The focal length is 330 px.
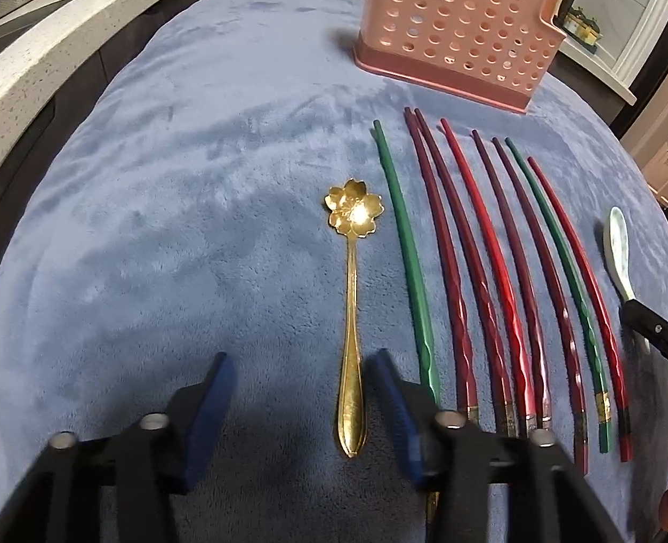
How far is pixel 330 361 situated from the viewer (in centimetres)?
12.5

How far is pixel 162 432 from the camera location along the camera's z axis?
6.6cm

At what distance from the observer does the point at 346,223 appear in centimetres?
15.3

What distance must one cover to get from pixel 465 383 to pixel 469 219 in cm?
9.3

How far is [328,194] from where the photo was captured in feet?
0.512

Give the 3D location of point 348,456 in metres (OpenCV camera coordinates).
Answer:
(0.007, 0.070, 0.110)

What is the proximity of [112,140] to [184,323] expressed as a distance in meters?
0.142

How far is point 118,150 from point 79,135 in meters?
0.055

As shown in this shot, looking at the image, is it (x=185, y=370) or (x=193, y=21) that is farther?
(x=193, y=21)

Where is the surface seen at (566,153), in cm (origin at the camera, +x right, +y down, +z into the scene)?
(23.3, -11.3, 24.8)

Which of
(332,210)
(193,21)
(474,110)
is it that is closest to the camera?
(332,210)

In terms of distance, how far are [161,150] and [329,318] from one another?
5.25 inches

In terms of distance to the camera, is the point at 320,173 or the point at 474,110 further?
the point at 474,110

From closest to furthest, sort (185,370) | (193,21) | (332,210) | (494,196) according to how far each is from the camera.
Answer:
(185,370) < (332,210) < (494,196) < (193,21)

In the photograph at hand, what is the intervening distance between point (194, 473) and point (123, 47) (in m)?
0.417

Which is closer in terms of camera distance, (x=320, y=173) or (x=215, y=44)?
(x=320, y=173)

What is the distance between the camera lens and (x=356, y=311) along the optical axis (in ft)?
0.446

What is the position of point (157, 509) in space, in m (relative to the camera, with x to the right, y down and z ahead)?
(-0.032, 0.046, 0.044)

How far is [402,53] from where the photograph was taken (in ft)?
0.749

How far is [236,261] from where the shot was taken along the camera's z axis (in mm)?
133

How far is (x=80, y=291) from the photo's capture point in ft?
0.364

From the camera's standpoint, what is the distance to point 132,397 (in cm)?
10.1

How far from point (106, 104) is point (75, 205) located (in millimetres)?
114
